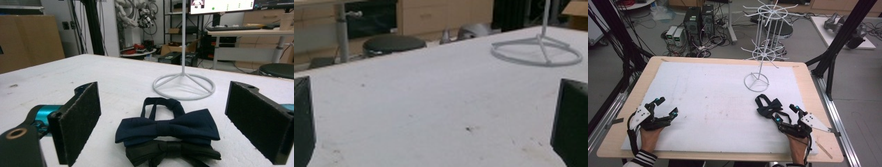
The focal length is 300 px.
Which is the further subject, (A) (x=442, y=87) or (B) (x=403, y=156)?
(A) (x=442, y=87)

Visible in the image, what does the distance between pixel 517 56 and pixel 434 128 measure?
317mm

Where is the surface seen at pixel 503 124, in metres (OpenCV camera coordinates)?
(0.060, 0.040, 0.311)

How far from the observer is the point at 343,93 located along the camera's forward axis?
37.7 cm

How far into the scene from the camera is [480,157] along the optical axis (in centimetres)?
24.9

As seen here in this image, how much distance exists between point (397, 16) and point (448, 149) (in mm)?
2304

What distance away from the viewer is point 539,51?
59.2 cm

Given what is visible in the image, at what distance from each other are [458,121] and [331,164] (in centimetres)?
13.6

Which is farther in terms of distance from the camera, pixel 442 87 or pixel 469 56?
pixel 469 56

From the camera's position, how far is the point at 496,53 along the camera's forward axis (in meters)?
0.58

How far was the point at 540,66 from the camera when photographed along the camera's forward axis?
522 mm

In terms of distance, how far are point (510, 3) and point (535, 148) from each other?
2.12 m

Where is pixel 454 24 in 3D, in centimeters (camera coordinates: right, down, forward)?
(11.5, -55.2, 288.3)

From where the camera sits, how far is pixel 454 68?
512mm

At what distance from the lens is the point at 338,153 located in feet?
0.79

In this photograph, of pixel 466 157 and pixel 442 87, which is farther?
pixel 442 87

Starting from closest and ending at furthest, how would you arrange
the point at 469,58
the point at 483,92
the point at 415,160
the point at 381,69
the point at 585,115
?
the point at 585,115, the point at 415,160, the point at 483,92, the point at 381,69, the point at 469,58

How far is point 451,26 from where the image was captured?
287.2 centimetres

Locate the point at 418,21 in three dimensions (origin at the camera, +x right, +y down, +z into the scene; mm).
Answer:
(-204, -529, 2603)

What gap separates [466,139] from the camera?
0.28 metres

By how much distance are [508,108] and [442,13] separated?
98.52 inches

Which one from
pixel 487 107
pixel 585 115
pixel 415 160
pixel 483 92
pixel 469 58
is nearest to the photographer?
pixel 585 115

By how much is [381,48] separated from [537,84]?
1.911 ft
